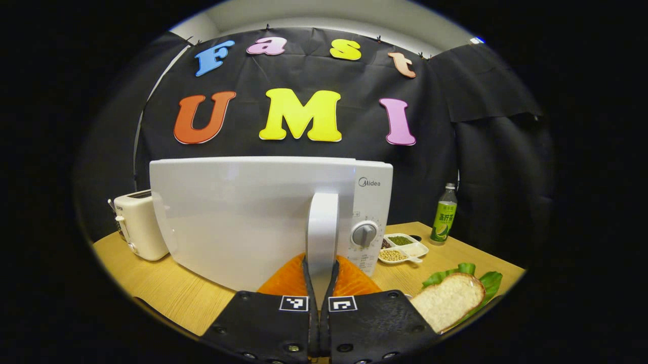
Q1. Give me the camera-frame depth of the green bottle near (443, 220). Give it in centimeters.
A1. Depth: 32.9 cm.

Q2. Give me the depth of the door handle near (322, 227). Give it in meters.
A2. About 0.110 m.

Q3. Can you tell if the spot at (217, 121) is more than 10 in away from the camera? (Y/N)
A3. Y

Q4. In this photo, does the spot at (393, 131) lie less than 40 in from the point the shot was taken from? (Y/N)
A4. Y

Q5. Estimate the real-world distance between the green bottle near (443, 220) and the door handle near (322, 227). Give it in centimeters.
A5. Straight line: 39.3 cm.

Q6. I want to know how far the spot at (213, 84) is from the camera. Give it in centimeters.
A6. It's 49.1 cm away.

